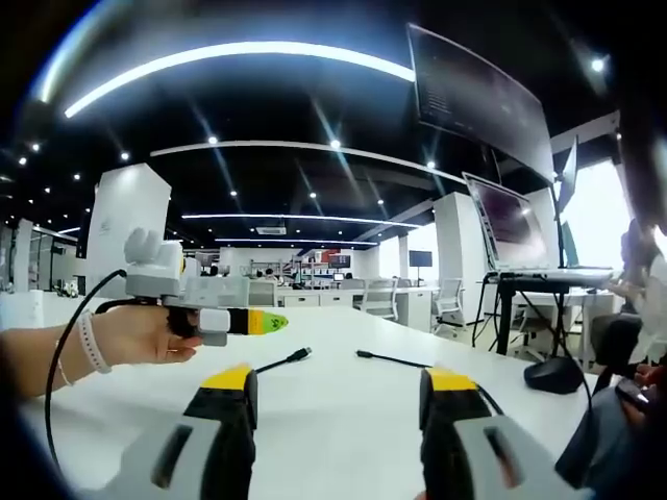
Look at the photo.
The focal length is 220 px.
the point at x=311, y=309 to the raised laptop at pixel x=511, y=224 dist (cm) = 92.5
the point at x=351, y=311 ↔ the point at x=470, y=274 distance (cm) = 347.2
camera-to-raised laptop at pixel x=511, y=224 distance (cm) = 39.4
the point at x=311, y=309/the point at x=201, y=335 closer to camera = point at x=201, y=335
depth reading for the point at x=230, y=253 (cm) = 509.7
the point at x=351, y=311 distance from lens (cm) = 95.6
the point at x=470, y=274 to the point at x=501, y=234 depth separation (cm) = 310.7
